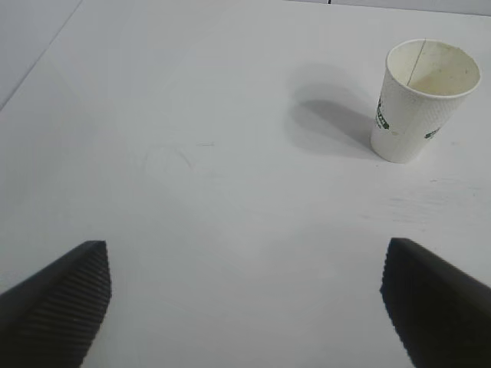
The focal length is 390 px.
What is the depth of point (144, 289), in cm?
37.2
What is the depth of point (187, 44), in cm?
58.9
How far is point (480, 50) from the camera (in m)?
0.59
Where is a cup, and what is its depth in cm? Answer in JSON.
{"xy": [421, 103], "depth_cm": 36.7}
